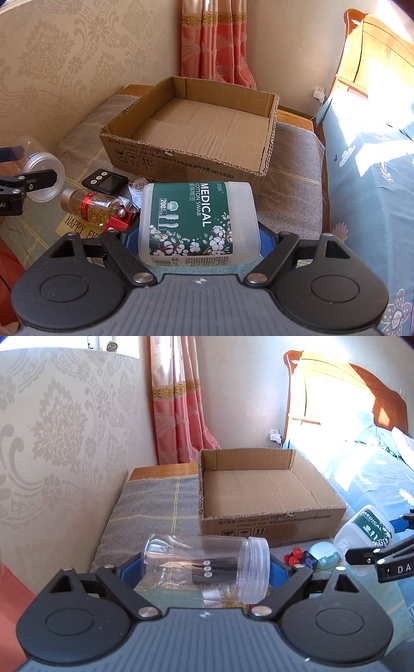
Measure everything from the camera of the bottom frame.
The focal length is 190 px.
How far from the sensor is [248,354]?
105.2cm

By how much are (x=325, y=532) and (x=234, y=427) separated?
52.40 inches

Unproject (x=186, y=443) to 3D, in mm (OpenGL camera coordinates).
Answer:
(-90, 333, -943)

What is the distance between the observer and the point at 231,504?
1.221 feet

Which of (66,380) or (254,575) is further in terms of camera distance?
(66,380)

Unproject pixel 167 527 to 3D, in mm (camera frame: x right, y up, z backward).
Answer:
(-69, -34, -352)

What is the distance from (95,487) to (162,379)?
63.9 centimetres

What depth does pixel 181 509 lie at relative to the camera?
39.3 cm

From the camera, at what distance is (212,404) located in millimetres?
1298

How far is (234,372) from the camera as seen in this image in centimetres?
114.8

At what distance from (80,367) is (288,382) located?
1.490m

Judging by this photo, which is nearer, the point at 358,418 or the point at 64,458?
the point at 64,458

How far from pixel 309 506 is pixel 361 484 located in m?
0.570

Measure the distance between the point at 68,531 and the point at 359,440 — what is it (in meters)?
1.765

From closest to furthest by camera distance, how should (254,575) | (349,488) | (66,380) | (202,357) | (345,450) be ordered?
1. (254,575)
2. (66,380)
3. (349,488)
4. (345,450)
5. (202,357)

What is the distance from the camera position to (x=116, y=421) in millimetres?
434

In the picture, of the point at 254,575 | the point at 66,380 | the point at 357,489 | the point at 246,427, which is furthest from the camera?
the point at 246,427

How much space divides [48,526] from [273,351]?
163.5 centimetres

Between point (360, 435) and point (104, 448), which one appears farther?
point (360, 435)

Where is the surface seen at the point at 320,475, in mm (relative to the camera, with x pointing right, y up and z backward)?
(240, 71, -346)

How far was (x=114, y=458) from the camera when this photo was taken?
44.1 cm

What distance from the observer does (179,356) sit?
639mm

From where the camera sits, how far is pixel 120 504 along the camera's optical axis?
40.9 centimetres
